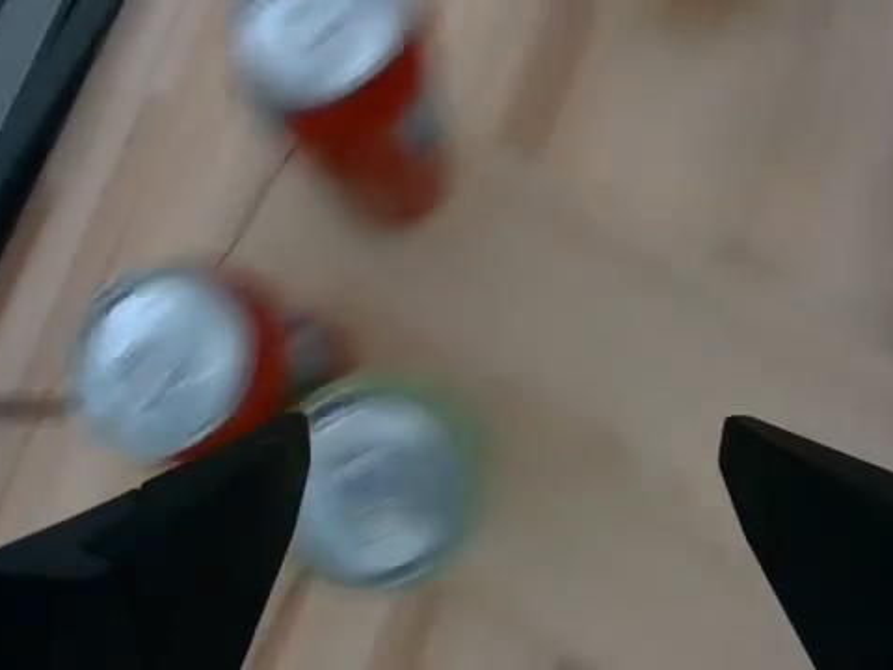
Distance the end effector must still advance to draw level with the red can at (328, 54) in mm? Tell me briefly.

96mm.

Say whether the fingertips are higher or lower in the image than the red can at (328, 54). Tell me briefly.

In the image, the fingertips appear lower than the red can at (328, 54).

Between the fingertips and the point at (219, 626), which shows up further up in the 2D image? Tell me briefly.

In the 2D image, the fingertips appear further up.

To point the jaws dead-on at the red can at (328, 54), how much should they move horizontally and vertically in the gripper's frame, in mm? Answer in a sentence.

Move the gripper 51mm to the left and 74mm up.

